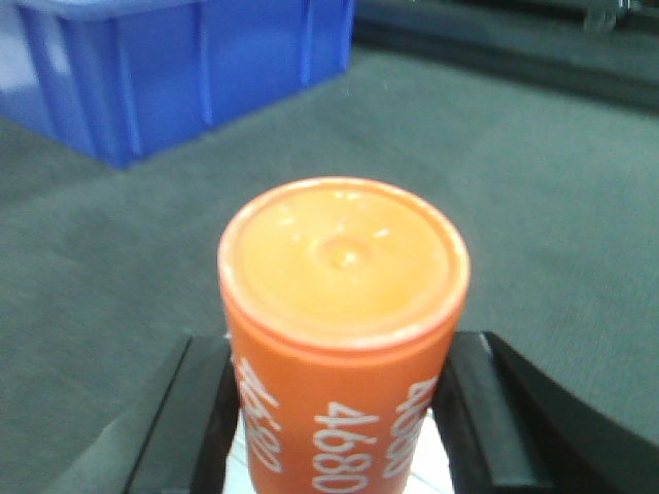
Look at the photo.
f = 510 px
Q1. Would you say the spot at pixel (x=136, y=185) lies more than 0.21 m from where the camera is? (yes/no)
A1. yes

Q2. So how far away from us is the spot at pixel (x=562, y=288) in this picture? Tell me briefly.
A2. Maybe 0.408 m.

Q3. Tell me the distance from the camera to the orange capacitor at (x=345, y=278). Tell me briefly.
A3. 0.084 m.

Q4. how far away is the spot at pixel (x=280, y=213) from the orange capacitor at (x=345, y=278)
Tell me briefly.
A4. 0.020 m

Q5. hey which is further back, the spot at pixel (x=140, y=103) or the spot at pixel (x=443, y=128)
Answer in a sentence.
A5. It would be the spot at pixel (x=443, y=128).

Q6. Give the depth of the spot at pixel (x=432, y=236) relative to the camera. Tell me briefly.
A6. About 0.092 m.

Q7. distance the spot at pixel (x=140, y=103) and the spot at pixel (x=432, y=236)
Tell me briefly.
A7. Roughly 0.480 m in a straight line.

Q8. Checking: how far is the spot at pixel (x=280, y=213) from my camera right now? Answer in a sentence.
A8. It's about 0.096 m away.

